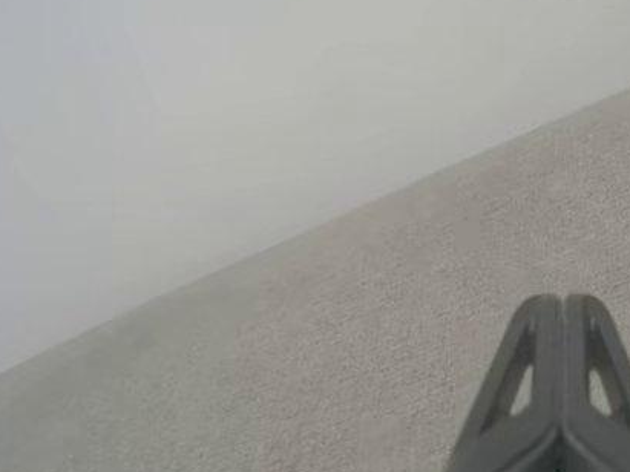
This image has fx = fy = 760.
further back: point column 471, row 342 or point column 483, row 46 ... Point column 483, row 46
camera depth of point column 307, row 333 ... 16 in
est. distance point column 471, row 342 to point column 422, row 45 ... 15 in
